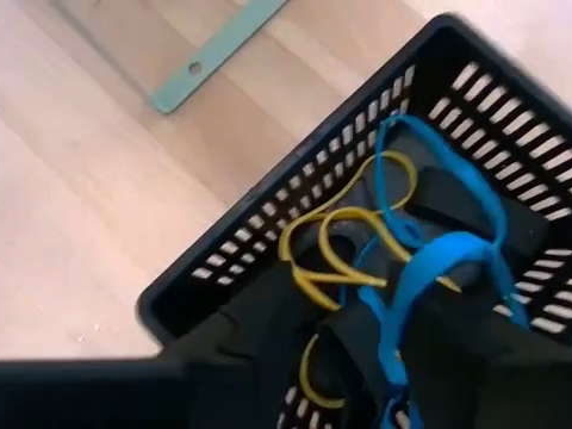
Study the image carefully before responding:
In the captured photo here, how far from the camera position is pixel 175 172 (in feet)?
0.642

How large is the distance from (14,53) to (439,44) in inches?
8.49

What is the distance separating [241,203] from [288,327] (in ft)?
0.181

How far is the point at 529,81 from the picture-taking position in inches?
5.23

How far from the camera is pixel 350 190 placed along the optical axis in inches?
7.07

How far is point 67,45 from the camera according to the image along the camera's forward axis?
212 millimetres

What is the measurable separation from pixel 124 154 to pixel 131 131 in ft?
0.040

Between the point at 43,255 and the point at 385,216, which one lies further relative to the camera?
the point at 43,255

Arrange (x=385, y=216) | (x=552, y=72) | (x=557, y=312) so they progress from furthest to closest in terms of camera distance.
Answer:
1. (x=552, y=72)
2. (x=385, y=216)
3. (x=557, y=312)

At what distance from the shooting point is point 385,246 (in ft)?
0.535

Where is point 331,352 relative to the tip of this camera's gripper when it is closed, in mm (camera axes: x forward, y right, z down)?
(48, 2, 38)

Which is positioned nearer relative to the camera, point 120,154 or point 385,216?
point 385,216

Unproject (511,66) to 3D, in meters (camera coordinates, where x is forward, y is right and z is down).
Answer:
(0.135, 0.082, -0.054)

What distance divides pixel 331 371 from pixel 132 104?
0.162 meters

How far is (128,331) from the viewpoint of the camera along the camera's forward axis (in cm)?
18.5

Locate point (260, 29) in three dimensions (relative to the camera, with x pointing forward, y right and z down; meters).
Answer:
(0.204, -0.013, -0.098)

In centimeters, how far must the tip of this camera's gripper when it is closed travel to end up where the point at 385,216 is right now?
6.6

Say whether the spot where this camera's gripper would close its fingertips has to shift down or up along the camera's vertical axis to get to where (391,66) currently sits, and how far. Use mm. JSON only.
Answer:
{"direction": "up", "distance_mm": 72}

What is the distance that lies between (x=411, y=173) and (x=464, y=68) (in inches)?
1.98

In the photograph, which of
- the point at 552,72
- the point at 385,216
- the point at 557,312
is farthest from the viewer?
the point at 552,72

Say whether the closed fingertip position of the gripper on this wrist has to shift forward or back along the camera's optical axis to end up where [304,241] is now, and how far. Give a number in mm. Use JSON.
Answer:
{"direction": "forward", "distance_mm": 62}

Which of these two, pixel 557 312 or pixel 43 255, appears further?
pixel 43 255

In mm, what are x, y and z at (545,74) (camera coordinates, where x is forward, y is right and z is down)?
(187, 132, -71)

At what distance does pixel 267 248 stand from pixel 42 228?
0.378ft

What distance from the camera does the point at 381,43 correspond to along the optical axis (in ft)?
0.647

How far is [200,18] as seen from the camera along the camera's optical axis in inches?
8.19

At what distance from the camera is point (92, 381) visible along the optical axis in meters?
0.036
